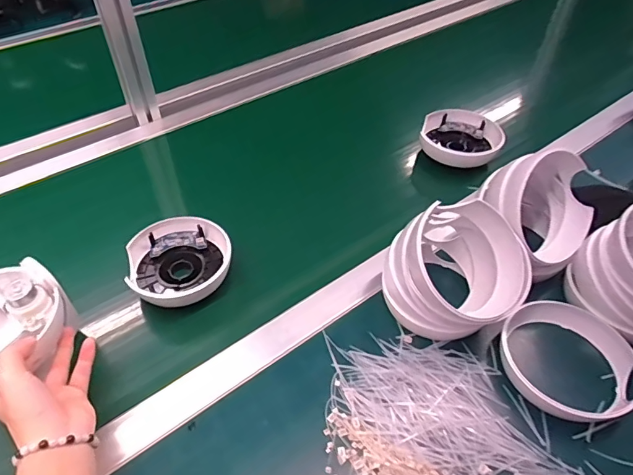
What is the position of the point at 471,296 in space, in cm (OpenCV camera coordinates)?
(17.0, 6.6, 49.2)

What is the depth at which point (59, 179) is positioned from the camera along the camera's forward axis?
633mm

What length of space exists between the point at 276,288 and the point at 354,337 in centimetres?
58.3

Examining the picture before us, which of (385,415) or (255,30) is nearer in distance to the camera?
(385,415)

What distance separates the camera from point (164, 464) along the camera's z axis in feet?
1.178

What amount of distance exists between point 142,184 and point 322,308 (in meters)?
0.387

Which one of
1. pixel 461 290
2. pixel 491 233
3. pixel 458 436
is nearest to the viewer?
pixel 458 436

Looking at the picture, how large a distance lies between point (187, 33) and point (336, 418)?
165.8cm

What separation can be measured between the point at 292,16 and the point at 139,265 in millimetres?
1487

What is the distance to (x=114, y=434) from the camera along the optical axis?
417mm

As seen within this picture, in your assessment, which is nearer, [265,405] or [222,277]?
[265,405]

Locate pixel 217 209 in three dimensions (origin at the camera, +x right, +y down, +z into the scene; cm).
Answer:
(-23.0, -6.4, 99.3)

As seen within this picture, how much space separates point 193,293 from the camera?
472 mm

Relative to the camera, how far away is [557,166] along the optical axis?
49.4 centimetres

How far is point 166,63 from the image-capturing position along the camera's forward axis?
169.5 centimetres

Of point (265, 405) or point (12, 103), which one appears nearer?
point (265, 405)

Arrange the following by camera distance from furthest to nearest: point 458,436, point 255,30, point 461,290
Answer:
point 255,30
point 461,290
point 458,436

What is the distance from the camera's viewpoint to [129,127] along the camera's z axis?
0.728 m

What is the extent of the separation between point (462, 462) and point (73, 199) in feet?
2.017

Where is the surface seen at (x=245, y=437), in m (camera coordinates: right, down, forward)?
(-0.062, 0.175, 0.376)

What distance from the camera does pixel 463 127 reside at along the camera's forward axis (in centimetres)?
69.4

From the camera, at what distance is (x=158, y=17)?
1.588 m

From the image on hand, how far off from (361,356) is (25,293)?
12.22 inches
